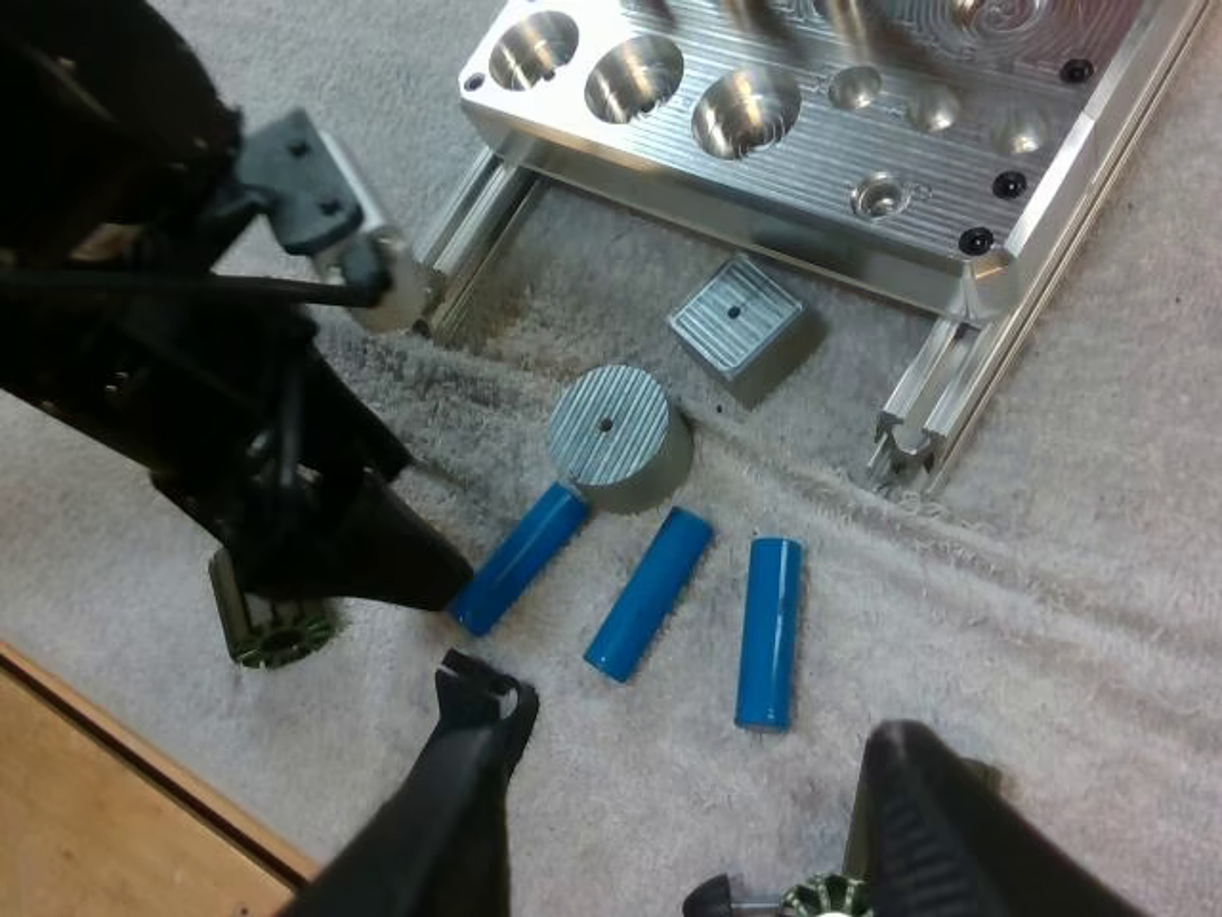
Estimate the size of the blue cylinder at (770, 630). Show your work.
Physical size ≈ 6.4 cm
Edges: (761, 728), (779, 540)
Size in pixels = sqrt((779 - 761)^2 + (728 - 540)^2) = 189 px
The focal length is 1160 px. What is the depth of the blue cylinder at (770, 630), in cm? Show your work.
Distance from the camera = focal length * physical size / size in pixels = 1160 * 6.4 / 189 = 39.3 cm
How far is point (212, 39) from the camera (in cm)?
65.1
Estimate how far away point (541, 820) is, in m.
0.410
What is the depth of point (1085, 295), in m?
0.411
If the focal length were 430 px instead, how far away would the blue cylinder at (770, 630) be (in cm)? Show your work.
Distance from the camera = focal length * physical size / size in pixels = 430 * 6.4 / 189 = 14.6 cm
